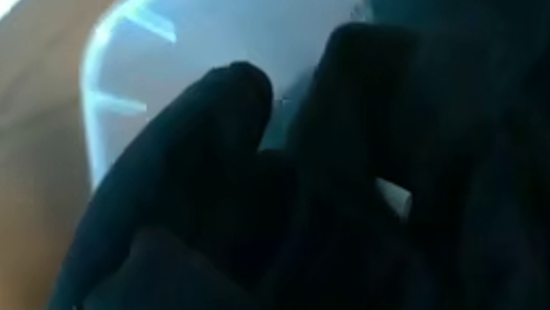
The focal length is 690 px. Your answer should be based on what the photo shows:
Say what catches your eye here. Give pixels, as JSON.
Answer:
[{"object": "black garment", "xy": [359, 294]}]

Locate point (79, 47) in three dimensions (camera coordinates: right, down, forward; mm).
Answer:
(-149, -82, 514)

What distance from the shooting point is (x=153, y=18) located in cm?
27.6

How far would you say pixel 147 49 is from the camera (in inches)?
11.29

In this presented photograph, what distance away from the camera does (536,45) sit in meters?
0.188

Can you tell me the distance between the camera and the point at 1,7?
1.888ft

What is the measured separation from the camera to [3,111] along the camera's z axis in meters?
0.565

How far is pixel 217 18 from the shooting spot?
11.04 inches

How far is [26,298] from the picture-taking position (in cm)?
50.0

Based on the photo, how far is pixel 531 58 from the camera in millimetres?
187
